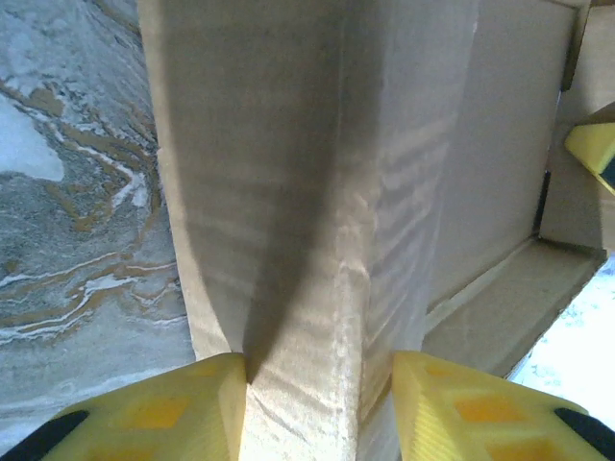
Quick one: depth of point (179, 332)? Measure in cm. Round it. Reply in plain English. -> It's roughly 11 cm from the lens.
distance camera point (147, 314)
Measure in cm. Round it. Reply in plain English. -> Estimated at 10 cm.
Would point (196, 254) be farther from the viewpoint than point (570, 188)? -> No
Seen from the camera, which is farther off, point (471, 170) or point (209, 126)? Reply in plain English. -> Point (471, 170) is farther.
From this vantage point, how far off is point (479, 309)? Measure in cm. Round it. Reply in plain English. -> Somewhere near 20 cm.
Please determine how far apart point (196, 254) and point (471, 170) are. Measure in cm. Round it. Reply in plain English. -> Somewhere around 15 cm.
